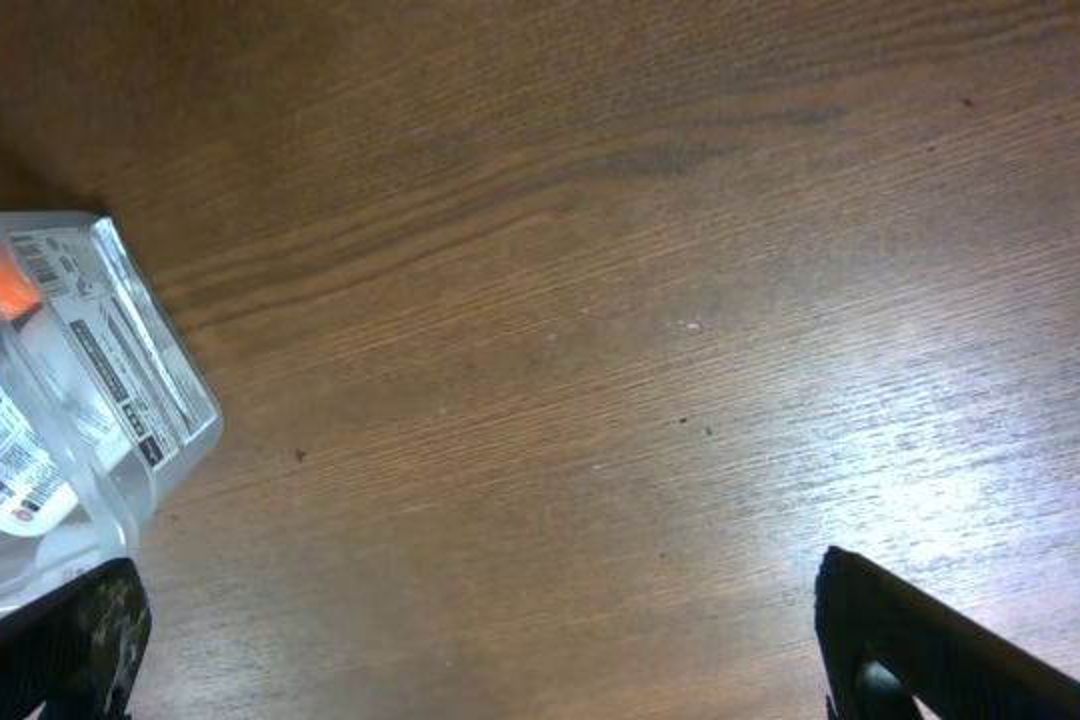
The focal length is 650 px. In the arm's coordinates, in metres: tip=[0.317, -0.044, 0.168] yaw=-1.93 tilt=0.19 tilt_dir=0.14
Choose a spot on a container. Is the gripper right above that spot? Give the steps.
Container: at (145, 361)
Where the gripper would land: (498, 330)
Error right in the image ≈ -0.132 m
Error up in the image ≈ -0.007 m
Image right, in the arm's axes = (cos(yaw), sin(yaw)) = (cos(-1.93), sin(-1.93)) = (-0.352, -0.936)
Image up, in the arm's axes = (-sin(yaw), cos(yaw)) = (0.936, -0.352)
Move = error right × image right + error up × image up = -0.132 × (-0.352, -0.936) + (-0.007) × (0.936, -0.352) = (0.040, 0.126) m
Target = tip + move = (0.317, -0.044) + (0.040, 0.126) = (0.357, 0.082) m
Distance to move = √(0.040² + 0.126²) = 0.132 m
Lined up (within 0.02 m)? 0.132 ≥ 0.02, so no
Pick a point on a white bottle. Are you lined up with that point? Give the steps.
White bottle: at (11, 491)
Where the gripper would land: (498, 330)
Error right in the image ≈ -0.201 m
Error up in the image ≈ -0.066 m
Image right, in the arm's axes = (cos(yaw), sin(yaw)) = (cos(-1.93), sin(-1.93)) = (-0.352, -0.936)
Image up, in the arm's axes = (-sin(yaw), cos(yaw)) = (0.936, -0.352)
Move = error right × image right + error up × image up = -0.201 × (-0.352, -0.936) + (-0.066) × (0.936, -0.352) = (0.009, 0.211) m
Target = tip + move = (0.317, -0.044) + (0.009, 0.211) = (0.326, 0.167) m
Distance to move = √(0.009² + 0.211²) = 0.211 m
Lined up (within 0.02 m)? 0.211 ≥ 0.02, so no
